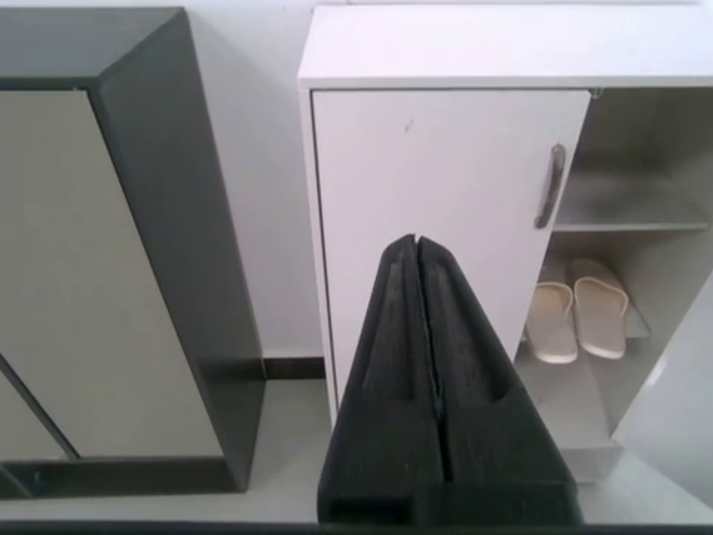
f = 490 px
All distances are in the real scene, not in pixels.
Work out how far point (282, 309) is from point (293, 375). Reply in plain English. The Euclidean distance from point (282, 309) to point (293, 375) measures 19.2 centimetres.
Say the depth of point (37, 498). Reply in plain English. Relative to the camera, point (37, 498) sits at a depth of 89.9 centimetres.
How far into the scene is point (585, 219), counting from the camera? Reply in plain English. Seen from the camera, point (585, 219) lies at a depth of 59.0 centimetres.
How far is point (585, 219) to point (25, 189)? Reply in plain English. The distance of point (585, 219) from point (25, 189) is about 60.1 centimetres.
